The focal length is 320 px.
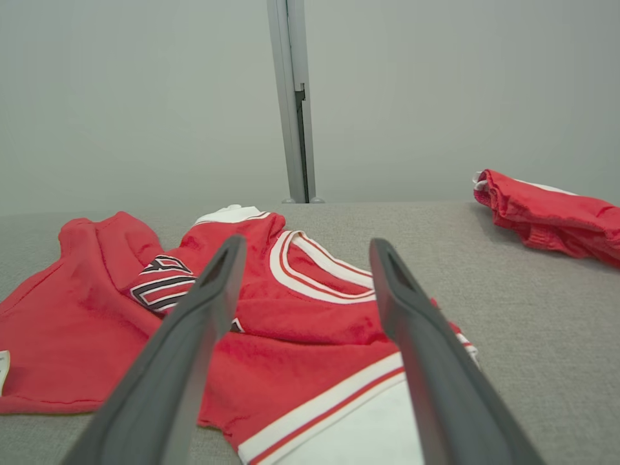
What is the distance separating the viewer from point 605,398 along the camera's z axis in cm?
18.7

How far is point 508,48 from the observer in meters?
0.571

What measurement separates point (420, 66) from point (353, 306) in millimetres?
558

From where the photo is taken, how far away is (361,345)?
21.0cm

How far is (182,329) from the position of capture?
71mm

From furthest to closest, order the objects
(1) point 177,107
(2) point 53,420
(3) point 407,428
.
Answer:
(1) point 177,107 → (2) point 53,420 → (3) point 407,428

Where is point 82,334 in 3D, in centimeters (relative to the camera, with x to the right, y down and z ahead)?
(-18.4, 8.2, 25.3)

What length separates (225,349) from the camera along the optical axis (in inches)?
8.92

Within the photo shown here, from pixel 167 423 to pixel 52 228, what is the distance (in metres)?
0.538

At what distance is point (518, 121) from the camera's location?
0.629 metres

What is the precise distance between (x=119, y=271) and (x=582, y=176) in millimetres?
861

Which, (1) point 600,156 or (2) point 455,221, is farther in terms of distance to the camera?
(1) point 600,156

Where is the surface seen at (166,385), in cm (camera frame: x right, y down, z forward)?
(-2.8, 2.9, 6.1)

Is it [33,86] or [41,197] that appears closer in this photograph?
[33,86]

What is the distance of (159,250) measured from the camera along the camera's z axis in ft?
1.132

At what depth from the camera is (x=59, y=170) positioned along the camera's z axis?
0.835 metres

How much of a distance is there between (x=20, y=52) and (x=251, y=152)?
1.912 feet

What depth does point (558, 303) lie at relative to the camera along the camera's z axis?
25.6 centimetres

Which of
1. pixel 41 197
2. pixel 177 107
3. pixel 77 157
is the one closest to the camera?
pixel 177 107

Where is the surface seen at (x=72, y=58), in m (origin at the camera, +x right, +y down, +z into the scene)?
(-0.536, -0.392, 0.687)

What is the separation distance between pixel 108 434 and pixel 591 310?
0.326 meters

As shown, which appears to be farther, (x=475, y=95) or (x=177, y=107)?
(x=177, y=107)

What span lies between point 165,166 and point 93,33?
310mm
